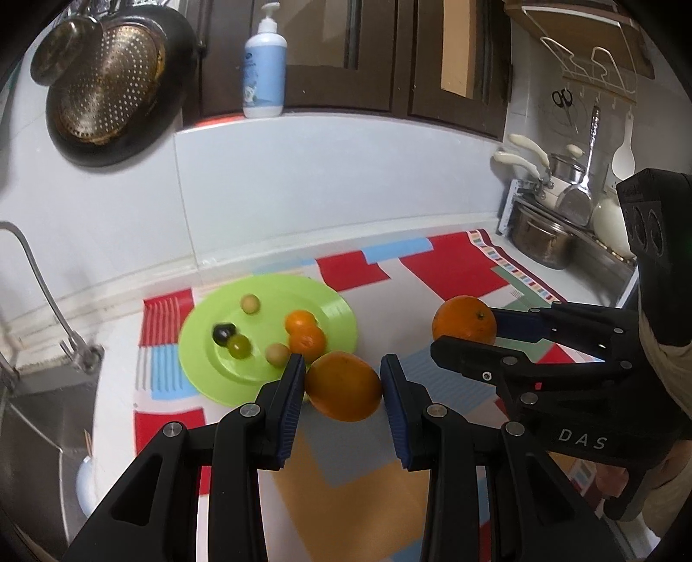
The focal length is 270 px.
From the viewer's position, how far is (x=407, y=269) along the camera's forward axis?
17.80 inches

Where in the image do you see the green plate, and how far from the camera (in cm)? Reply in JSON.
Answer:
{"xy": [203, 346], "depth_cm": 27.9}

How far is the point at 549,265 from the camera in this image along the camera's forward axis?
506 millimetres

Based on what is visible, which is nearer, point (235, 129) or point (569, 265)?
point (235, 129)

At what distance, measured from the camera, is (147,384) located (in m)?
0.225

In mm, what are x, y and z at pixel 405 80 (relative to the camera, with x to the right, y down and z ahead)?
(118, -405, 373)

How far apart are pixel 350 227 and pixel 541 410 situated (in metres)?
0.417

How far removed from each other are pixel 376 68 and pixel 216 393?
0.545 m

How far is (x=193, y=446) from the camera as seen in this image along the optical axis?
6.3 centimetres

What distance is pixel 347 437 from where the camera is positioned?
0.722 feet

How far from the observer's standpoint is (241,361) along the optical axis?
27.6 centimetres

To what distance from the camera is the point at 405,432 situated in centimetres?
7.3

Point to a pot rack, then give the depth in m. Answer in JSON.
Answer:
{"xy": [510, 205], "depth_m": 0.557}

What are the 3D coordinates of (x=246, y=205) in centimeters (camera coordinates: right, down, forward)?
(-13.8, -12.6, 34.7)

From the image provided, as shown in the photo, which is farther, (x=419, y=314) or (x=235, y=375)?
(x=419, y=314)

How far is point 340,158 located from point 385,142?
3.32 inches

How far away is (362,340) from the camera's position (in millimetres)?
319

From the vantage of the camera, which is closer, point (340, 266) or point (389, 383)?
point (389, 383)

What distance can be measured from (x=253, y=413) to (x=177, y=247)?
0.349 m
